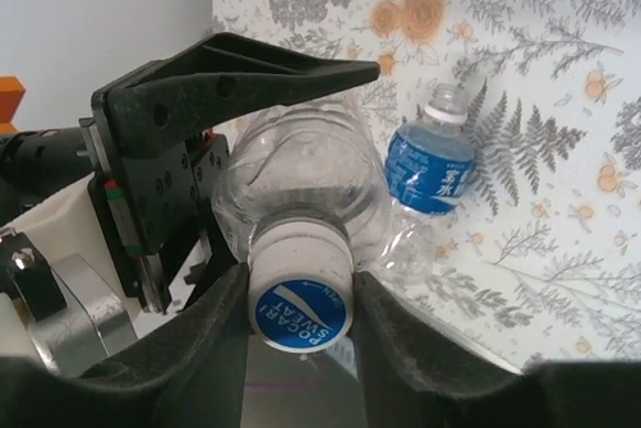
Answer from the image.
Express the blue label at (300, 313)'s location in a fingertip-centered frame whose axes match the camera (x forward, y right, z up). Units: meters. (-0.017, 0.000, -0.007)
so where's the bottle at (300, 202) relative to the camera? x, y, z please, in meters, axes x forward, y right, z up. (0.163, -0.002, 0.003)
